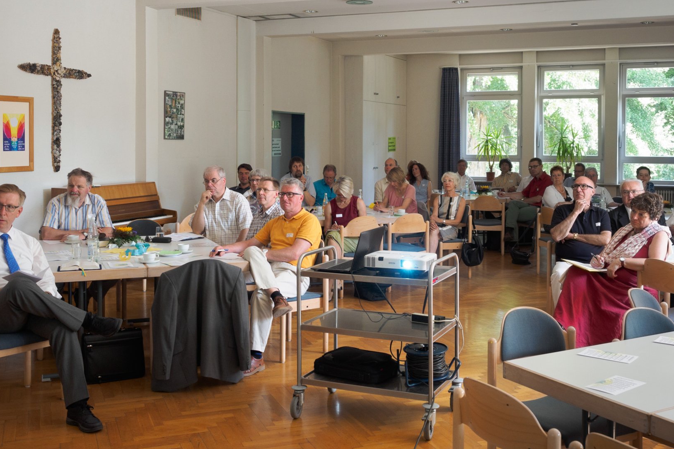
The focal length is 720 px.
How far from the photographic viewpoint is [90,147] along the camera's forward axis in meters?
8.02

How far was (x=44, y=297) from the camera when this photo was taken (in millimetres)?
4020

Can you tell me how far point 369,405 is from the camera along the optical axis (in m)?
4.33

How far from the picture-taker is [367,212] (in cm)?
878

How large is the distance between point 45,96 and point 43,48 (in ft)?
1.58

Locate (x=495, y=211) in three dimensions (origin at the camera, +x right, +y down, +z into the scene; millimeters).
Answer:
(2410, -195, 10952)

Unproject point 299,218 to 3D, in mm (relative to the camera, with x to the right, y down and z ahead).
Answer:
(-278, -43, 5270)

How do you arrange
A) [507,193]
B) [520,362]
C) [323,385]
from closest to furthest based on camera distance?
[520,362]
[323,385]
[507,193]

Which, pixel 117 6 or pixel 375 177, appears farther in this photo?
pixel 375 177

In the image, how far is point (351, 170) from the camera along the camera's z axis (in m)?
13.5

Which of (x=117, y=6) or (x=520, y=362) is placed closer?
(x=520, y=362)

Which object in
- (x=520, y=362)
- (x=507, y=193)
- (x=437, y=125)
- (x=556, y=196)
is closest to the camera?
(x=520, y=362)

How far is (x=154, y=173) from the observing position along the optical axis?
347 inches

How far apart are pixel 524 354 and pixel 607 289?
2.05 metres

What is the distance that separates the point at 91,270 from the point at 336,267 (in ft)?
5.20

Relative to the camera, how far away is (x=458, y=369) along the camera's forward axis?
4.49 metres

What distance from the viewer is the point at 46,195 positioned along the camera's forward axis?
24.4ft

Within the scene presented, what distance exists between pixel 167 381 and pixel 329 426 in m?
1.15

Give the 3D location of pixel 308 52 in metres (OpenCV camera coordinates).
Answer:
(-0.49, -3.00, 12.53)

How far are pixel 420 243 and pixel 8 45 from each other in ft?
16.0

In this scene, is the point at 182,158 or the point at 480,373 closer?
the point at 480,373

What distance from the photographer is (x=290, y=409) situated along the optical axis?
13.5 ft

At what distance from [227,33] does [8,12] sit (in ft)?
12.4
